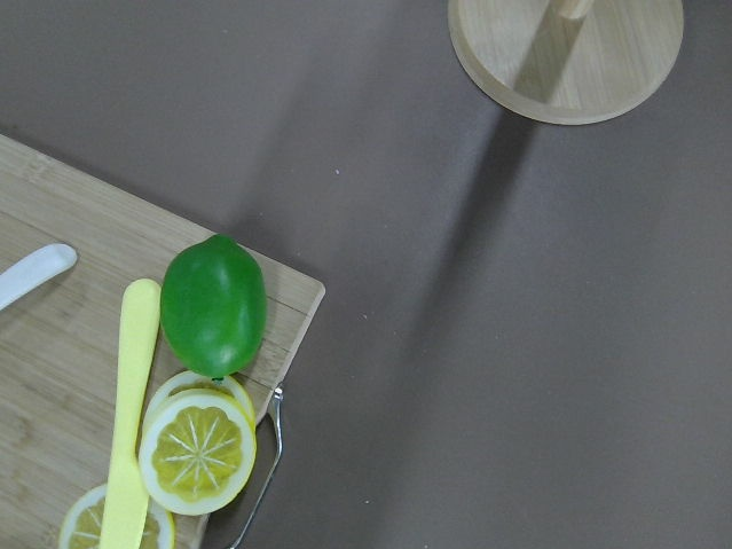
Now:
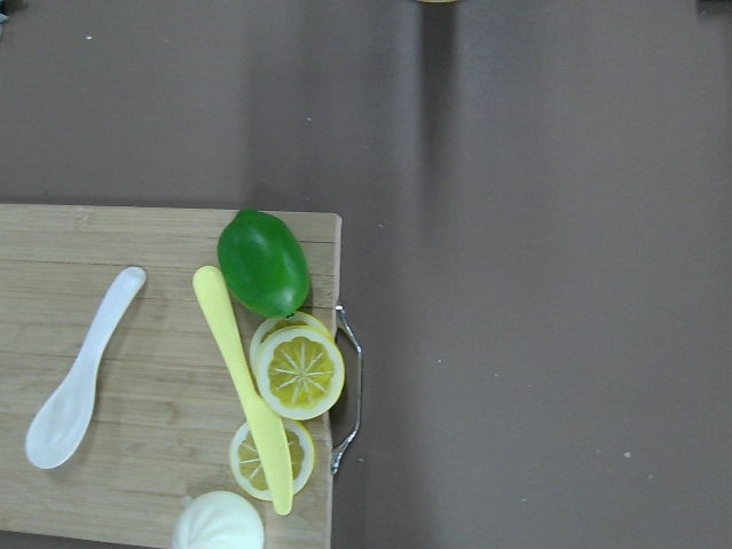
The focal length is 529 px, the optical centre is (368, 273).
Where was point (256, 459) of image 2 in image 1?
[95, 535]
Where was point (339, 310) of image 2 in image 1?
[278, 393]
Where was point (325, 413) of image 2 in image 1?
[205, 515]
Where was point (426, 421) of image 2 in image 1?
out of view
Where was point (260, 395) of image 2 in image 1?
[137, 459]
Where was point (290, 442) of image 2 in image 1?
[146, 533]
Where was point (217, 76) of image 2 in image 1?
[259, 87]
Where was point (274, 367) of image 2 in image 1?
[170, 432]
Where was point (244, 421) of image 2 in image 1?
[104, 482]
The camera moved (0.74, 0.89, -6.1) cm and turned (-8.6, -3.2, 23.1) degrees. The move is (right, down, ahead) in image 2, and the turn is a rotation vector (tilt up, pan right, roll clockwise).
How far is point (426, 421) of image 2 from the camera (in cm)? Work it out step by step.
Same point in image 1: out of view, so can't triangulate
Estimated depth ≈ 36.6 cm
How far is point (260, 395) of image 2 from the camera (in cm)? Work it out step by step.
Same point in image 1: (137, 459)
Lens distortion: small
With the camera's turn undone = (137, 459) rotated by (8.6, 3.2, -23.1) degrees = (251, 437)
Shift in y = 437 - 395 = 42 px
Pixels from centre = 437 - 273 = 164 px
Depth = (focal length · move down - pixels from centre · move ahead) / shift = (529 · 0.89 - 164 · (-6.1)) / 42 = (470.81 - (-1000.4)) / 42 = 1471.21 / 42 = 35.0 cm
